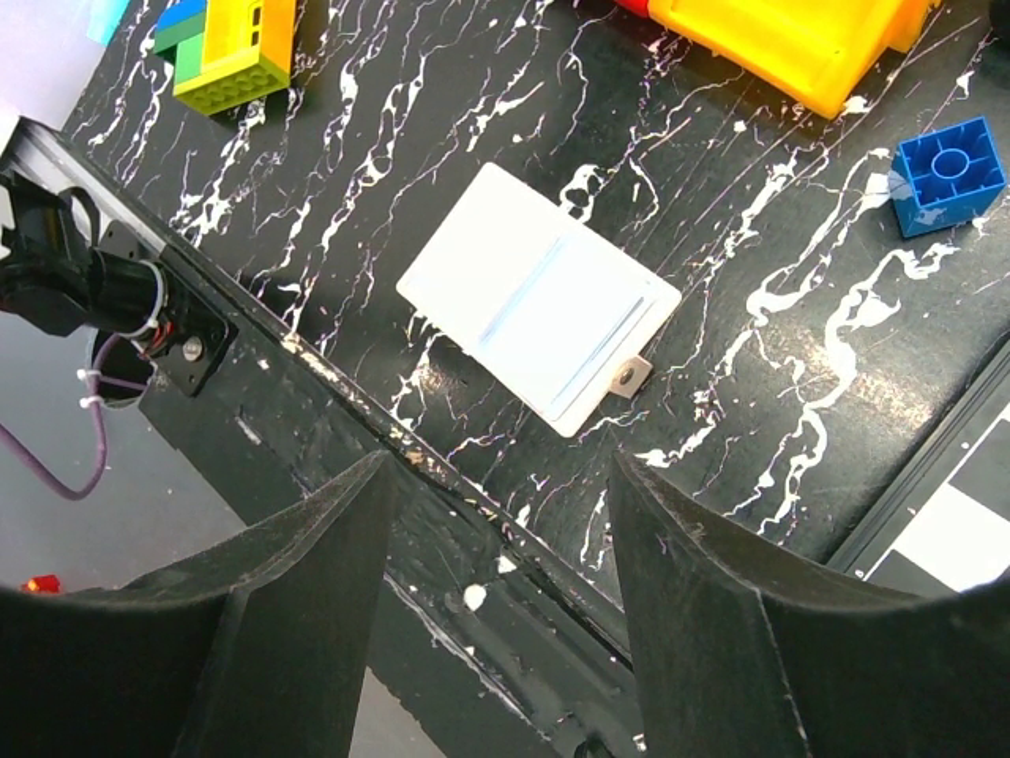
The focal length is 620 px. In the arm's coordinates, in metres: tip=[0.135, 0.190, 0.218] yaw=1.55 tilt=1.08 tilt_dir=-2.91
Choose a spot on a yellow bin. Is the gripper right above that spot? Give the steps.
Yellow bin: pixel (811, 48)
Going straight down, the gripper lands at: (666, 476)
Error right in the image ~ 0.085 m
Error up in the image ~ 0.200 m
Image right, in the arm's axes = (cos(yaw), sin(yaw)) = (cos(1.55), sin(1.55)) = (0.021, 1.000)
Image up, in the arm's axes = (-sin(yaw), cos(yaw)) = (-1.000, 0.021)
Move = error right * image right + error up * image up = 0.085 * (0.021, 1.000) + 0.200 * (-1.000, 0.021) = (-0.198, 0.089) m
New position = tip + move = (0.135, 0.190) + (-0.198, 0.089) = (-0.063, 0.279) m
Distance to move = sqrt((-0.198)**2 + 0.089**2) = 0.217 m
Lined up (within 0.02 m)? 0.217 >= 0.02, so no
